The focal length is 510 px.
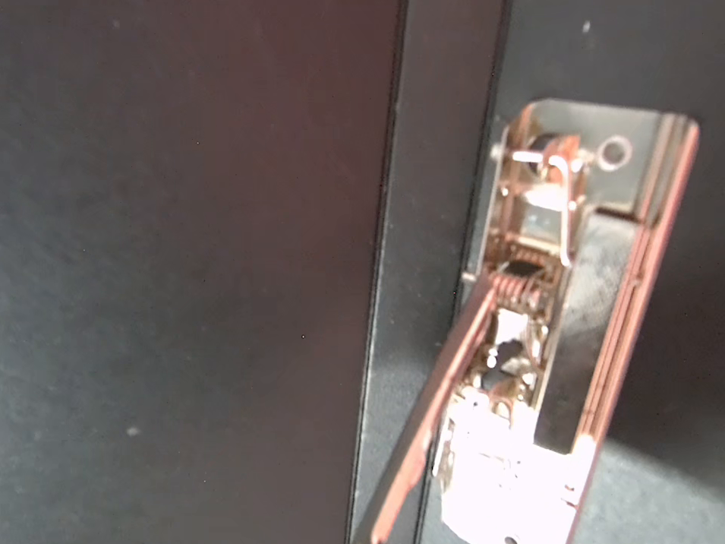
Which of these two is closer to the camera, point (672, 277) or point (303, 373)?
point (672, 277)

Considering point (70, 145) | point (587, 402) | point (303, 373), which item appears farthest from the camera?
point (303, 373)

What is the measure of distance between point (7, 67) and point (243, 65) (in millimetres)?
38

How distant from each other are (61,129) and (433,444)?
4.07 inches

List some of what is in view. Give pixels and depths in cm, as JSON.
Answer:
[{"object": "metal spine clip", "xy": [553, 341], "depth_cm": 10.5}]

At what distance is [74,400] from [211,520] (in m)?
0.049

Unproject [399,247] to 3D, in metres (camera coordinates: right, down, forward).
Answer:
(0.009, -0.005, 0.126)

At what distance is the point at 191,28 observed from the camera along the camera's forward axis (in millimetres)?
89

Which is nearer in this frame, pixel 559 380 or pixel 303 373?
pixel 559 380

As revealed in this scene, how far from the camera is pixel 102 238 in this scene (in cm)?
9.0

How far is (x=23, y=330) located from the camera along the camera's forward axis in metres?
0.087

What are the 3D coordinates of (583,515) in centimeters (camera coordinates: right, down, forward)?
(4.9, 5.0, 11.3)

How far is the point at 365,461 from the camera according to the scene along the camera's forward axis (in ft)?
0.492

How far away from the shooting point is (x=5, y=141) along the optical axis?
7.8cm

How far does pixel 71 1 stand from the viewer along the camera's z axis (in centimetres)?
7.7

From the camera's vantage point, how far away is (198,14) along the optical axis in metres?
0.089

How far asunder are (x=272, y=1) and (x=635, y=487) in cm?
11.5

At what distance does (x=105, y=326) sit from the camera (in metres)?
0.095
